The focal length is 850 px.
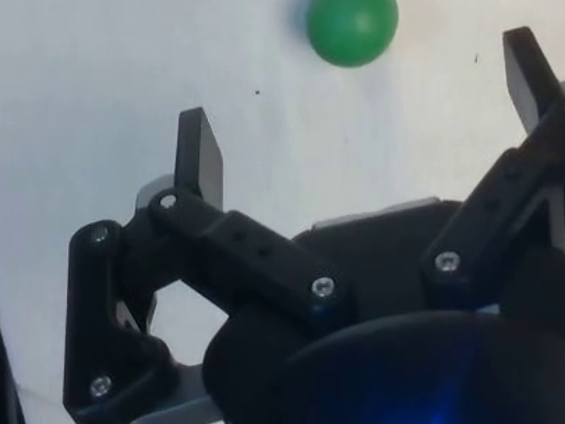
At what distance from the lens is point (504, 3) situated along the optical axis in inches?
16.21

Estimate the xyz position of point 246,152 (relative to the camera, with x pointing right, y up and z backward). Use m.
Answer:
(-0.020, 0.033, -0.472)

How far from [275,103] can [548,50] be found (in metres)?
0.14

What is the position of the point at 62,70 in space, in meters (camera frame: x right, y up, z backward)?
(-0.116, 0.075, -0.445)

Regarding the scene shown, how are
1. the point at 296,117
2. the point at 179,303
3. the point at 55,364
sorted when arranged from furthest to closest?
the point at 55,364 > the point at 179,303 > the point at 296,117

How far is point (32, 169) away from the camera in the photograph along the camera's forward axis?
0.49 metres

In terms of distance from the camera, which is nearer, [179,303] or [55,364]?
[179,303]

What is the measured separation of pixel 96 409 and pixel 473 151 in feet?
1.15

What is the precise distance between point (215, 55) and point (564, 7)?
17.1 centimetres

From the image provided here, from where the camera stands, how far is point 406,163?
0.47 metres

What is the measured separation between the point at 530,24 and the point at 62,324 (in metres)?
0.35

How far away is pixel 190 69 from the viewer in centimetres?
44.1

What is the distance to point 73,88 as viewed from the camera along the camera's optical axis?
1.481 ft

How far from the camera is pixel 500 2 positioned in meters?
0.41

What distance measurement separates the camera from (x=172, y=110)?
0.46 meters

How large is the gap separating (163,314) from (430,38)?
0.831 ft

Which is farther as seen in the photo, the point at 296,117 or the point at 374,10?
the point at 296,117

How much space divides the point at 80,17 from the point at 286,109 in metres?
0.12

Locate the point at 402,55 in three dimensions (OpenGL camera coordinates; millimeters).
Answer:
(60, 79, -430)

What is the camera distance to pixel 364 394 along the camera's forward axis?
113 millimetres

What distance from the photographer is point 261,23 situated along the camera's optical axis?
0.42 m

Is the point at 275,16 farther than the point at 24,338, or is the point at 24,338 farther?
the point at 24,338

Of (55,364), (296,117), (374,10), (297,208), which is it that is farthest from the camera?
(55,364)
